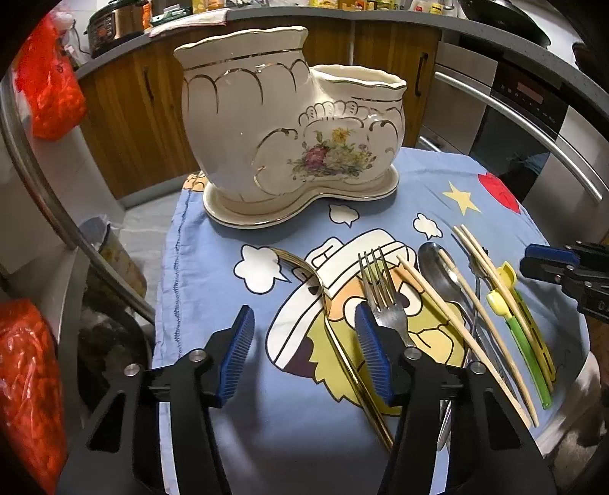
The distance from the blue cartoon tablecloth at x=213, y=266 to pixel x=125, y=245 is 99.6 centimeters.
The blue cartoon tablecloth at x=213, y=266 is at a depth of 16.9 centimeters.
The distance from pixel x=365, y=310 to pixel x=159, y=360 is 13.9 centimeters.
